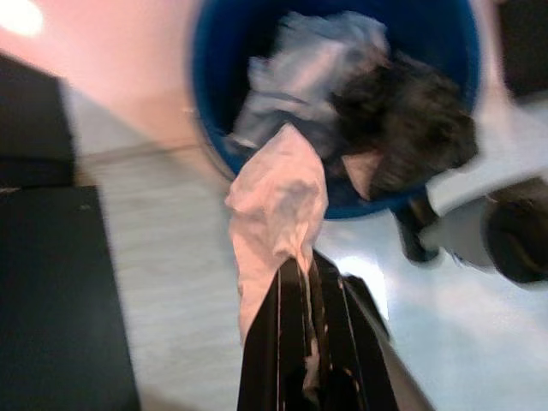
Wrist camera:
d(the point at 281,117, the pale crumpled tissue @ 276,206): 39.7 cm
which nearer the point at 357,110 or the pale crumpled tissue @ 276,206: The pale crumpled tissue @ 276,206
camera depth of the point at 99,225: 63.3 cm
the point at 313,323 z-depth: 7.7 cm
